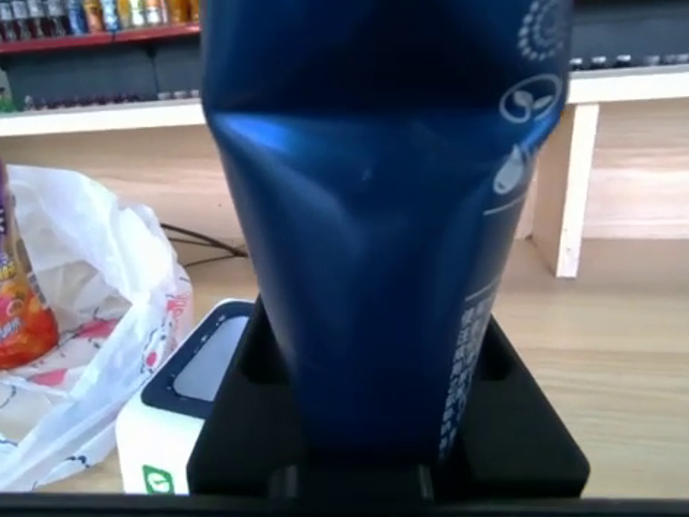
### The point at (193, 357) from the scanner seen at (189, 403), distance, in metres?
I get 0.037 metres.

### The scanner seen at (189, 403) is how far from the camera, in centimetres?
Maybe 23.2 centimetres.

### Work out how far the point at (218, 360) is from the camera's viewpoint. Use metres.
Somewhere near 0.263 metres.

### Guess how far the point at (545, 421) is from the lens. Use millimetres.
Roughly 74 millimetres from the viewpoint.

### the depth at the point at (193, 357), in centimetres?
Around 26.5 centimetres.

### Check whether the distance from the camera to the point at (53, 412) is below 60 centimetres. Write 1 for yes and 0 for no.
1

